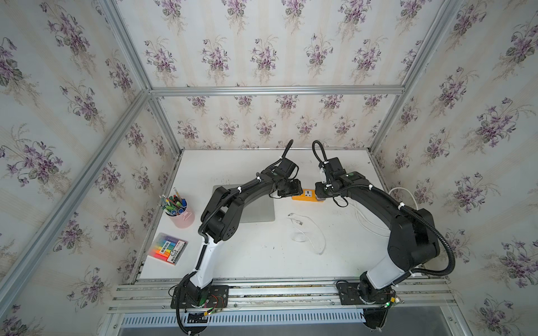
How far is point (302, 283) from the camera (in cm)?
77.5
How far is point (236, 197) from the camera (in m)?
0.564
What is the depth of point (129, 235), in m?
0.833
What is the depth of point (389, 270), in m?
0.559
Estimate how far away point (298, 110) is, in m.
1.079
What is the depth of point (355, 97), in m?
1.031
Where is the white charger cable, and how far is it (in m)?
(302, 223), 0.923 m
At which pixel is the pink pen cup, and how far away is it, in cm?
(176, 207), 83.8 cm
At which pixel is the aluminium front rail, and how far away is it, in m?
(245, 294), 0.753 m
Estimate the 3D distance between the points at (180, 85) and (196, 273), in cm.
80.6
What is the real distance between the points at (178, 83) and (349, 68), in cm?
78.5
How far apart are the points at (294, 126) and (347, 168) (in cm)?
37.5
